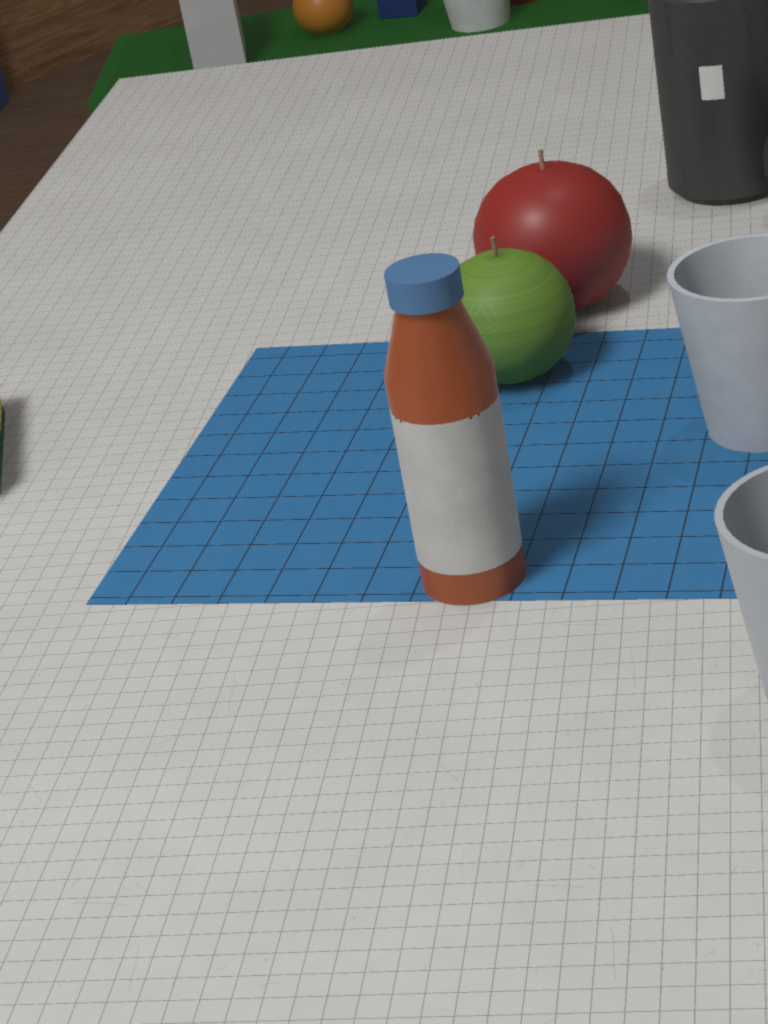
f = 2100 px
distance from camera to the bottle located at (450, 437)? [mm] 833 mm
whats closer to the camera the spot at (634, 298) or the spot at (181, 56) the spot at (634, 298)
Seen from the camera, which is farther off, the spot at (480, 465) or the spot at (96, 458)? the spot at (96, 458)
